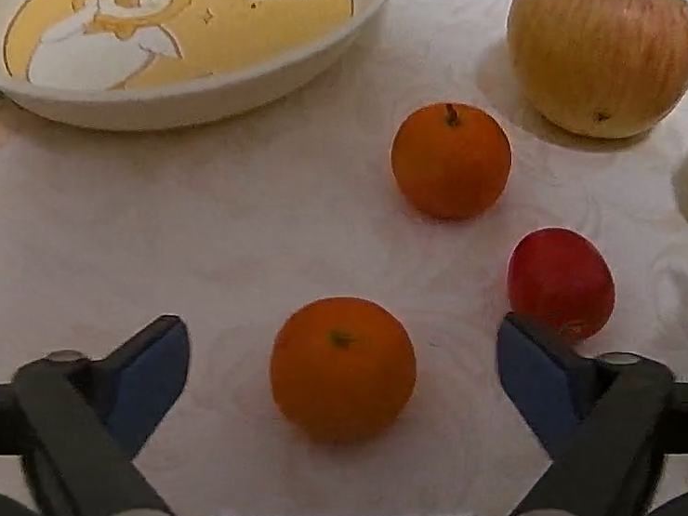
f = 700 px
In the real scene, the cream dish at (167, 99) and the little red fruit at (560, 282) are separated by 13.2 cm, point to point.
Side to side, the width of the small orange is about 3.6 cm.
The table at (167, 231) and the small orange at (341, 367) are 9.1 cm apart.
